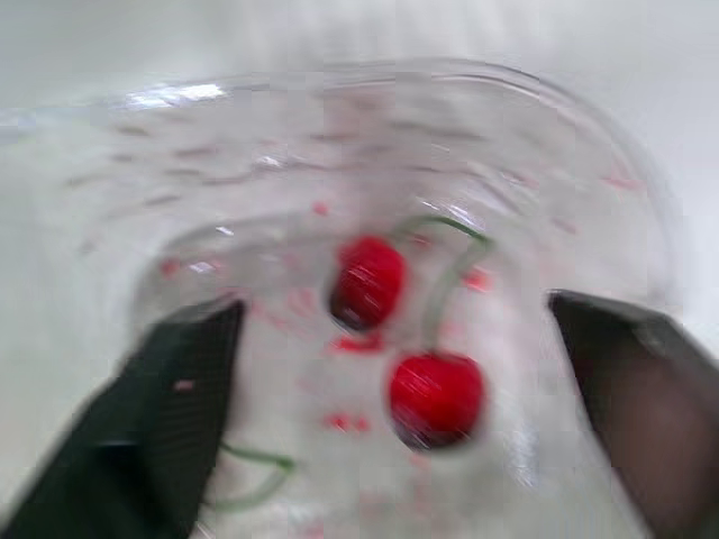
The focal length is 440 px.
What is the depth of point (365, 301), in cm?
14.0
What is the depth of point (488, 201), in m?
0.145
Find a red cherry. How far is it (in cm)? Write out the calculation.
Pixel: (430, 384)
Opposite edges: (389, 400), (485, 400)
Apparent size = 485 - 389 = 96 px
True size ≈ 3.1 cm
Distance = focal length × true size / apparent size = 440 × 3.1 / 96 = 14.2 cm
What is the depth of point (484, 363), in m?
0.142
